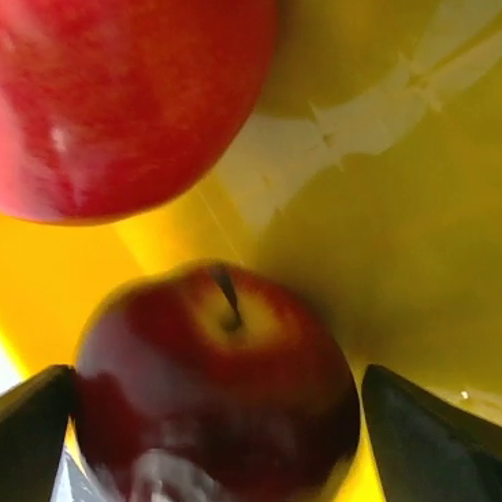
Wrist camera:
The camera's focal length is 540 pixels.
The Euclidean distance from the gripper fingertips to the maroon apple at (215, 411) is 4cm.
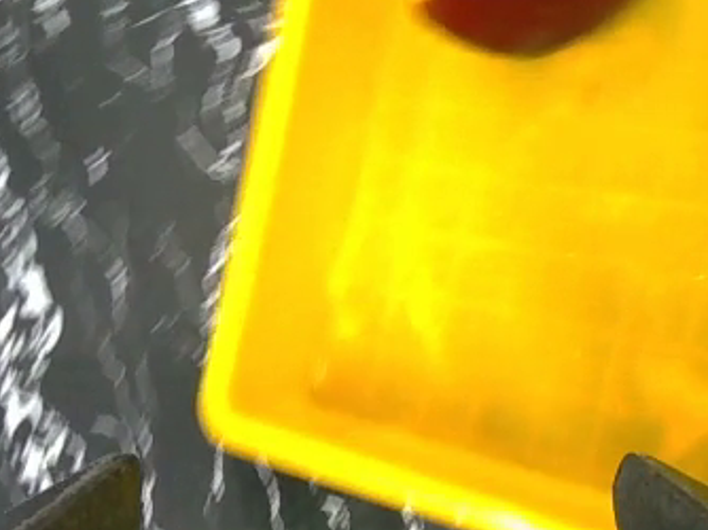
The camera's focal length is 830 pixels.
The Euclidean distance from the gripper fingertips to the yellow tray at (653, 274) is 21cm.
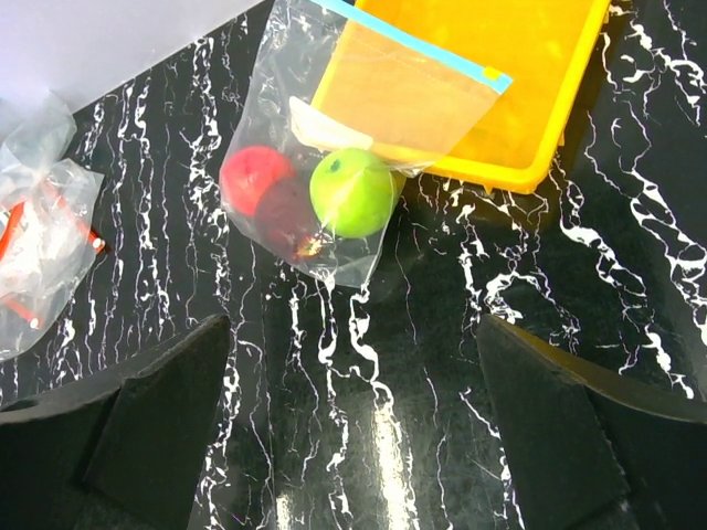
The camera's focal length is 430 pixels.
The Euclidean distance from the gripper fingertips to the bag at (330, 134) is 32cm.
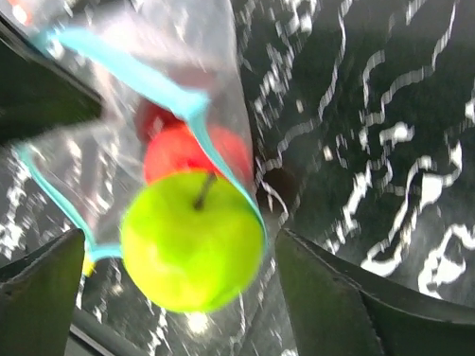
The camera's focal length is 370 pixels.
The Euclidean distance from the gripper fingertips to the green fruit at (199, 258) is 3cm.
